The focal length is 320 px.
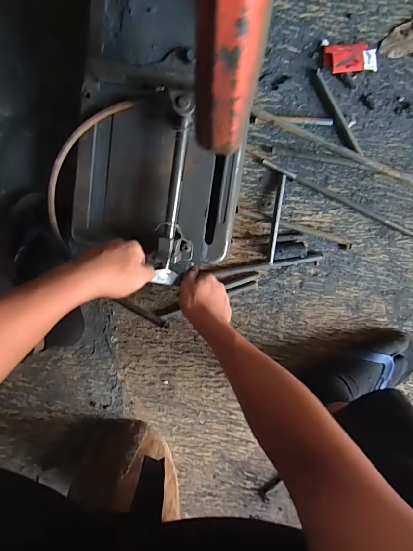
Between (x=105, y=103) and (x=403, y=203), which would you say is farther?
(x=403, y=203)

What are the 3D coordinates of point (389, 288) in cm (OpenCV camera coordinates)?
(32.7, 2.4, 57.6)

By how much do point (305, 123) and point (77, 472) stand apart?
721mm

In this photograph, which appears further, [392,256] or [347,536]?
[392,256]

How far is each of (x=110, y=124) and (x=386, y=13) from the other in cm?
47.4

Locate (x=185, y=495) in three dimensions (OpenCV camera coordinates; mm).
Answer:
(-44, 452, 661)

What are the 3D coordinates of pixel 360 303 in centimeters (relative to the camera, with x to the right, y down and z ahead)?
(28.0, 5.1, 58.5)

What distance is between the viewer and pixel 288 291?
586 millimetres

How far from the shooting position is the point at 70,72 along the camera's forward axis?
531mm

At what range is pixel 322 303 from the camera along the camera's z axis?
58.6cm

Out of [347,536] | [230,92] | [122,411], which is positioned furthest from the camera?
[122,411]

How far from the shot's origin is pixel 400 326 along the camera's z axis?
58.5 cm

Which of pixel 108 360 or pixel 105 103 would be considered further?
pixel 108 360

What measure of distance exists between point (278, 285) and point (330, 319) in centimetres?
11.5

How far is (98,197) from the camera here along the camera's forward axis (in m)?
0.507

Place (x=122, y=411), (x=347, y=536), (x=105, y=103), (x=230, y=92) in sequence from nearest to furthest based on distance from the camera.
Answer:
(x=230, y=92) < (x=347, y=536) < (x=105, y=103) < (x=122, y=411)

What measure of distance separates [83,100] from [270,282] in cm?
42.1

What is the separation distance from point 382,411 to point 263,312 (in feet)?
0.821

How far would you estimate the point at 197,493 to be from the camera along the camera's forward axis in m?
0.659

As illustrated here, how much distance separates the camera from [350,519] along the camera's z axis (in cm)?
23.3

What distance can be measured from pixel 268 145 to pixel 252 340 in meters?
0.349

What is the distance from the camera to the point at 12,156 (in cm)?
56.5

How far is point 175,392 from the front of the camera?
62.3 cm
